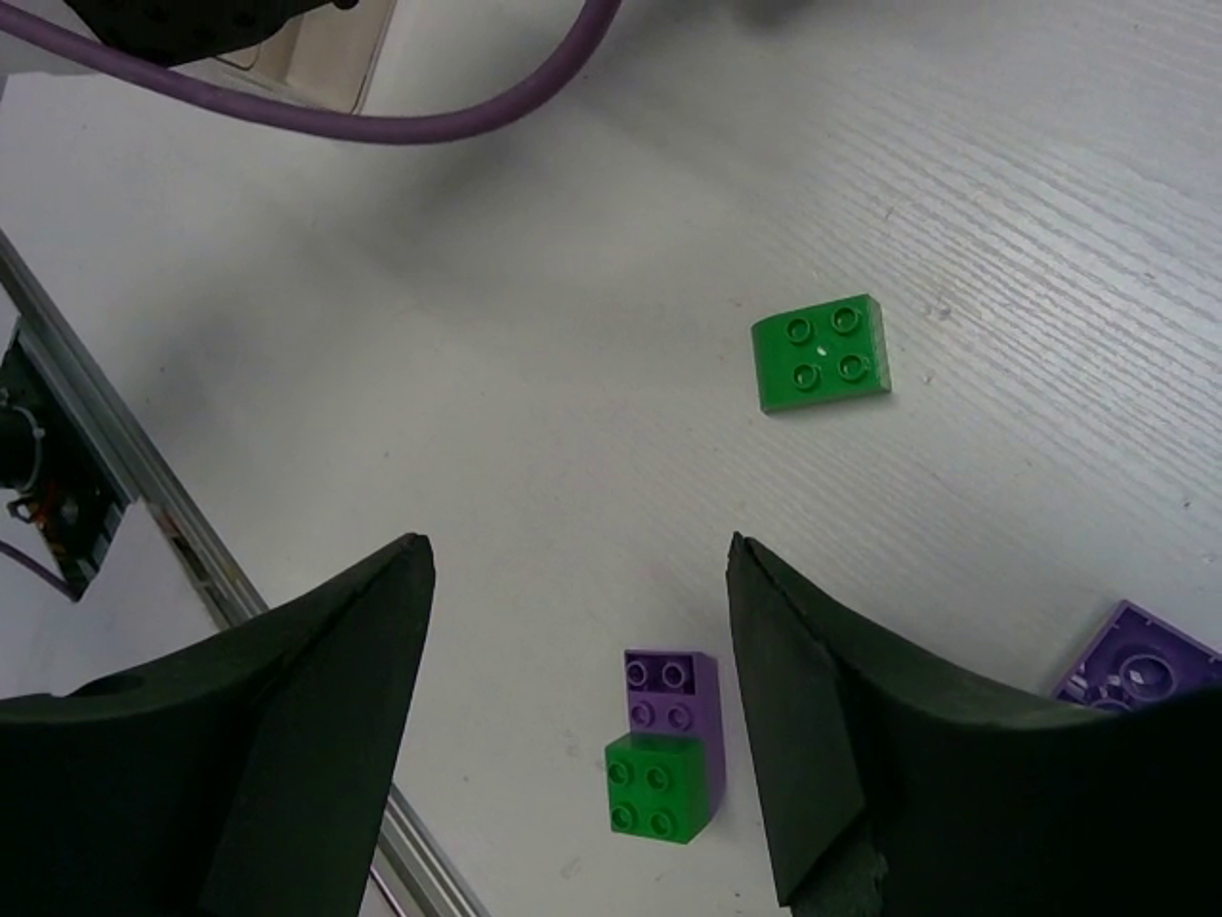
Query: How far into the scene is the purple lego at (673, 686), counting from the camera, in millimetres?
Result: 282 millimetres
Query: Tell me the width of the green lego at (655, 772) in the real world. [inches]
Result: 1.4 inches
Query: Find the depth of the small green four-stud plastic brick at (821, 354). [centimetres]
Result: 25.3 centimetres
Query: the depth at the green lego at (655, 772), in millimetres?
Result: 267 millimetres
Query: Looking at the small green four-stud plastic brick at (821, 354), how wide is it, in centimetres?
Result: 4.4 centimetres
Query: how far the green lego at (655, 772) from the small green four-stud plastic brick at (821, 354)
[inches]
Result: 6.2 inches
